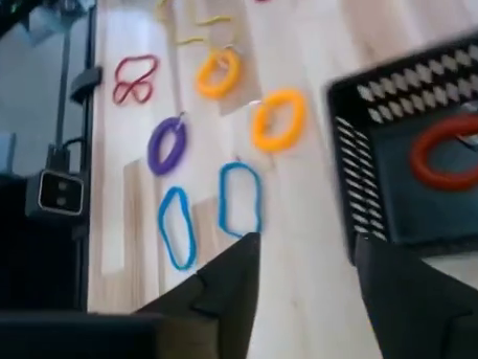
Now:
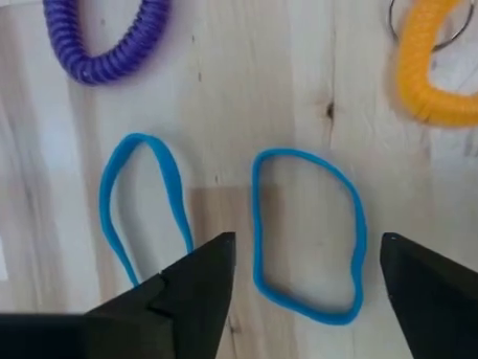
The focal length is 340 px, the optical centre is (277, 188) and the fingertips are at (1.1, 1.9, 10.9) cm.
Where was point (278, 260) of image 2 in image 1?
[227, 216]
